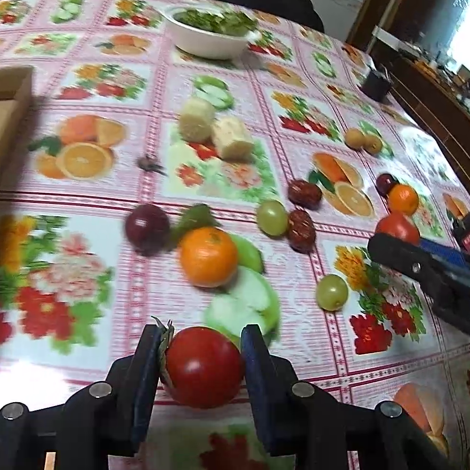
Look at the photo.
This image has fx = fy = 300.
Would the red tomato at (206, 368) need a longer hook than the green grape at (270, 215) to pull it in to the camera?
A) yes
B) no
B) no
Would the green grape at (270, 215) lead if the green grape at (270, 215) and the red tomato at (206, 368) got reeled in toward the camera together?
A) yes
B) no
B) no
